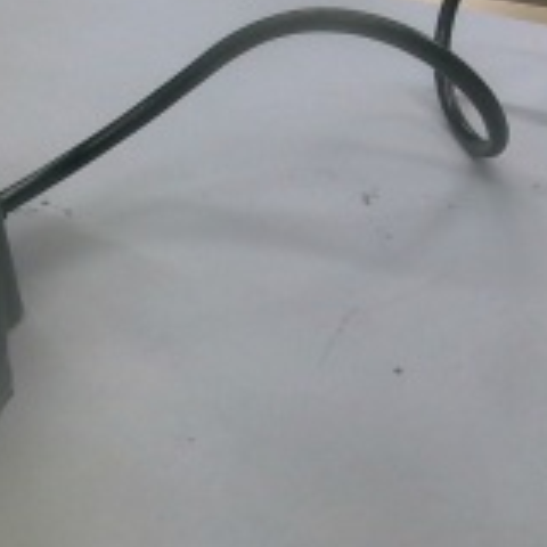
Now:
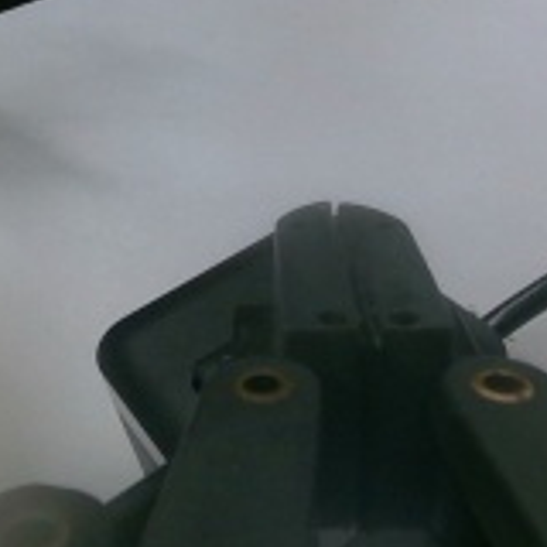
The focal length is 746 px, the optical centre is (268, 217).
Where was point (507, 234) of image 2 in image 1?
hidden
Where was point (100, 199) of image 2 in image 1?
out of view
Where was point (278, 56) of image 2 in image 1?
out of view
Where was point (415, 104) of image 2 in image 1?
[39, 81]
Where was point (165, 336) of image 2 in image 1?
out of view
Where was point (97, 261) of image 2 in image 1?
out of view
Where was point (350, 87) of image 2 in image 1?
out of view
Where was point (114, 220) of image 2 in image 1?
out of view
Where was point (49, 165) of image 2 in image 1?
out of view
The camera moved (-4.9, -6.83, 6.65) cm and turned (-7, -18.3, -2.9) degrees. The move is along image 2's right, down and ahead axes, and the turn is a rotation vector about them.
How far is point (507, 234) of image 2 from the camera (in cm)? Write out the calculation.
In image 1: hidden, so can't triangulate
Depth ≈ 23.4 cm
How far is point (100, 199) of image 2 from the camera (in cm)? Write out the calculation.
In image 1: out of view, so can't triangulate
Depth ≈ 28.7 cm
